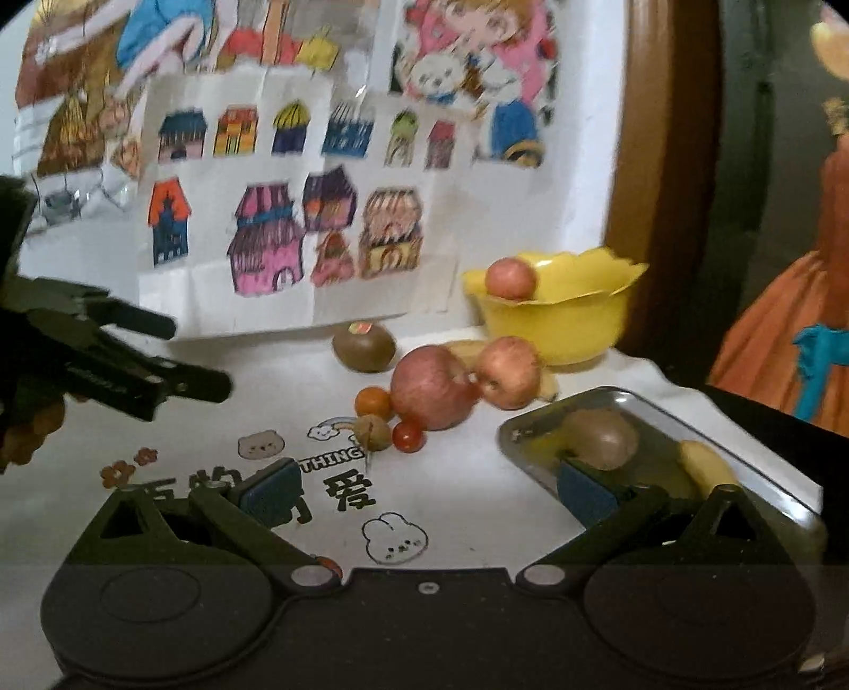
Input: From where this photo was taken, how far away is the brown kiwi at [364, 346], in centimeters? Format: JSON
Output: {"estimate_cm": 38.6}
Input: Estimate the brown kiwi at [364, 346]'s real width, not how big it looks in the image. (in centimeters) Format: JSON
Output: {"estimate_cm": 6.6}
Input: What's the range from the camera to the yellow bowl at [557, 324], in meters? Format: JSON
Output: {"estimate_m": 0.383}
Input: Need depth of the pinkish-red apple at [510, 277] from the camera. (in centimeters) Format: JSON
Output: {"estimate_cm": 46.6}
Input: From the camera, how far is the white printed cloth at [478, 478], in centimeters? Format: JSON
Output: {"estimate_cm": 28.8}
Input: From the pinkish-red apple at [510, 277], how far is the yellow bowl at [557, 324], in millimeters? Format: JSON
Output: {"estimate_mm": 110}
